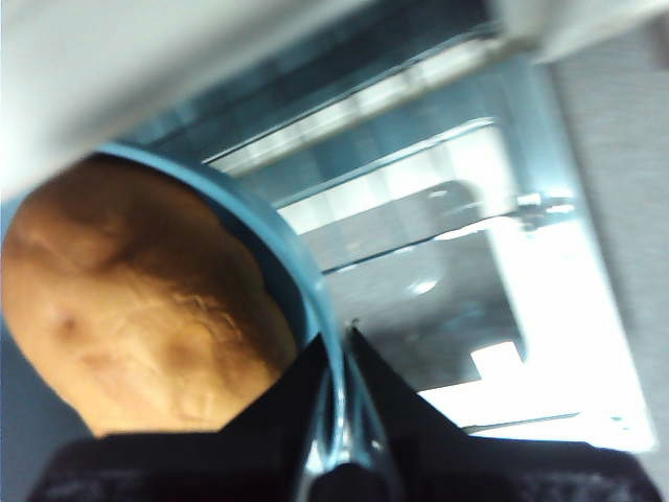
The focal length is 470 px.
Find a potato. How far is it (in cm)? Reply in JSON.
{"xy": [135, 303], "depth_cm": 10.6}
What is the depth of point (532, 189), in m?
0.20
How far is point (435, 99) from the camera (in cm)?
19.7
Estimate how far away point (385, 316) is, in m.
0.27
